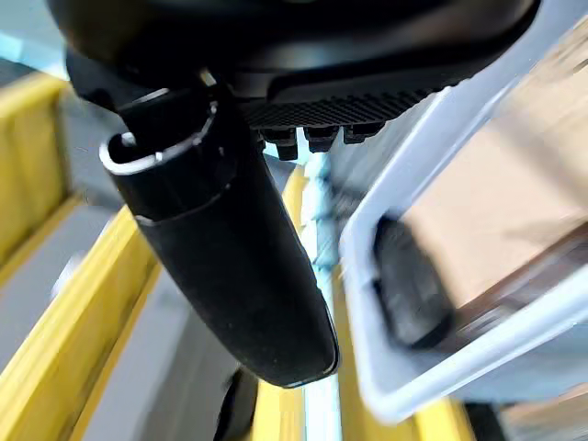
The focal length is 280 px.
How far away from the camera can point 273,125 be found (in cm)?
6.8

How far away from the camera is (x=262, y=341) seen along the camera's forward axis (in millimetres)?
72

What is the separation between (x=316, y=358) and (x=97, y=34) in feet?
0.279

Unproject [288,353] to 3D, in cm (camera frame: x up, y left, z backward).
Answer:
(-3.4, 0.1, -7.6)

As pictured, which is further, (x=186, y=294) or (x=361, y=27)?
(x=186, y=294)

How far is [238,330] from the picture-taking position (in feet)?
0.229

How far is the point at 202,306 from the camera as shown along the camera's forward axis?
66 mm

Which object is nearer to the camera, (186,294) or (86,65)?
(86,65)

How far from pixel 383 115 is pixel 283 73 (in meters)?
0.029

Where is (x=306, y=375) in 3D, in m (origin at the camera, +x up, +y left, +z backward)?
(-0.044, -0.004, -0.083)

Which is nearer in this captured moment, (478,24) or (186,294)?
(478,24)

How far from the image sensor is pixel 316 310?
75 millimetres

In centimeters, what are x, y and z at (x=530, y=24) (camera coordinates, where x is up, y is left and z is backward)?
(3.5, -4.0, -4.6)

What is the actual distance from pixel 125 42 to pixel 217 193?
26 mm

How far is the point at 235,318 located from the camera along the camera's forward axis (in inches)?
2.67

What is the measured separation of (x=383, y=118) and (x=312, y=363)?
7.0 centimetres

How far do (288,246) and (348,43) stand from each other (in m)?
0.041

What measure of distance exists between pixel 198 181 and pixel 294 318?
0.137 feet

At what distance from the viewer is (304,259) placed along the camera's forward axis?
72 mm

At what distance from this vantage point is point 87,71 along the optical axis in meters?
0.044

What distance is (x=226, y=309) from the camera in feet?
0.217
